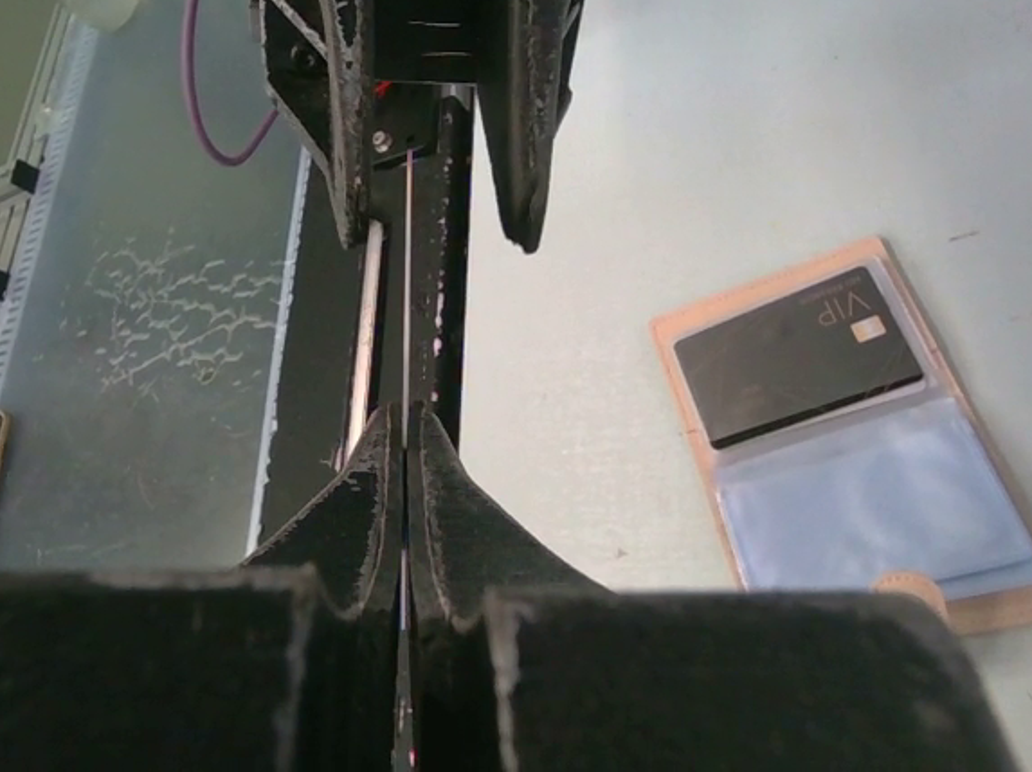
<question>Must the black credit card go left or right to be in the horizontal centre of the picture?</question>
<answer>left</answer>
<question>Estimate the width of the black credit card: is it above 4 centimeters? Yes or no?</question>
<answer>yes</answer>
